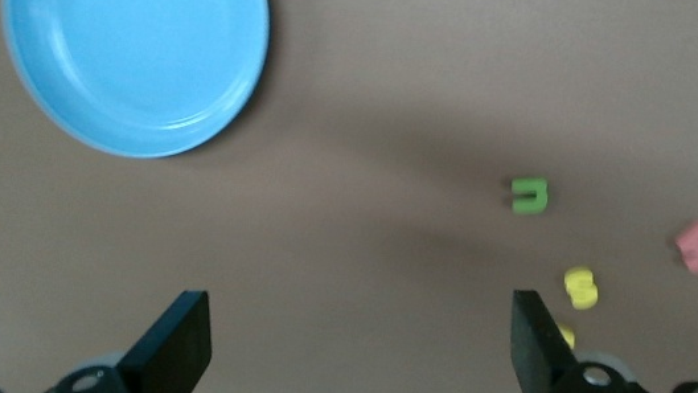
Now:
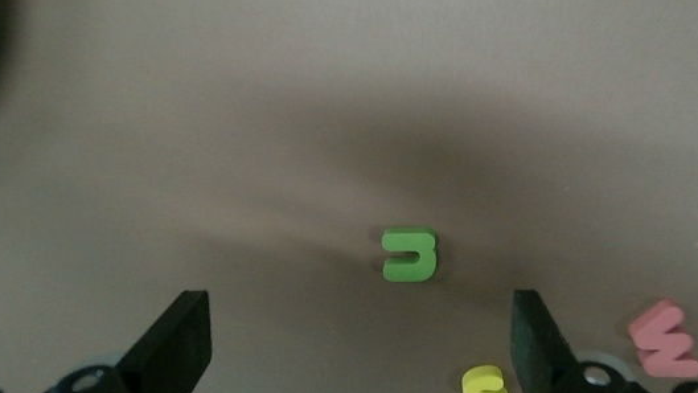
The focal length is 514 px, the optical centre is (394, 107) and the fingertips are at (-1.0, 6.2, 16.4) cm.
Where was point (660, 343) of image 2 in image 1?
[697, 250]
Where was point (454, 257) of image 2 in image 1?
[560, 194]
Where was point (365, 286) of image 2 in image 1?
[497, 219]
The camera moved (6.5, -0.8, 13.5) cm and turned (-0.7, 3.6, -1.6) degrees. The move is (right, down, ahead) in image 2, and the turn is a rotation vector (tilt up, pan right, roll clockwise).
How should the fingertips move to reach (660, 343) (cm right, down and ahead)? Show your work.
Same point in image 1: (697, 250)
Lens distortion: small
Corrected for the turn = (697, 250) rotated by (0.7, -3.6, 1.6) degrees = (650, 246)
Disparity in y = 246 - 343 = -97 px
Pixels from centre = 246 - 107 = 139 px
Depth = (focal length * move down - pixels from centre * move ahead) / disparity = (514 * (-0.8) - 139 * 13.5) / (-97) = (-411.2 - 1876.5) / (-97) = -2287.7 / (-97) = 23.6 cm
Right of the camera ≈ 12.4 cm
Down from the camera ≈ 10.9 cm
Offset = (right, down, depth) - fingertips = (12.4, 10.9, 23.6) - (-1.0, 6.2, 16.4) = (13.4, 4.7, 7.2) cm
Between the fingers? no
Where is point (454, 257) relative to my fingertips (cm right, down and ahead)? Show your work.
Same point in image 1: (560, 194)
Lens distortion: small
Corrected for the turn = (560, 194) rotated by (0.7, -3.6, 1.6) degrees = (522, 190)
Disparity in x = 522 - 454 = 68 px
Pixels from centre = 522 - 394 = 128 px
Depth = (focal length * move right - pixels from centre * move ahead) / disparity = (514 * 6.5 - 128 * 13.5) / 68 = (3341 - 1728) / 68 = 1613 / 68 = 23.7 cm
Right of the camera = (x - centre x) * depth / focal length = (454 - 394) * 23.7 / 514 = 2.8 cm
Down from the camera = (y - centre y) * depth / focal length = (257 - 107) * 23.7 / 514 = 6.9 cm
Offset = (right, down, depth) - fingertips = (2.8, 6.9, 23.7) - (-1.0, 6.2, 16.4) = (3.8, 0.7, 7.3) cm
Between the fingers? no
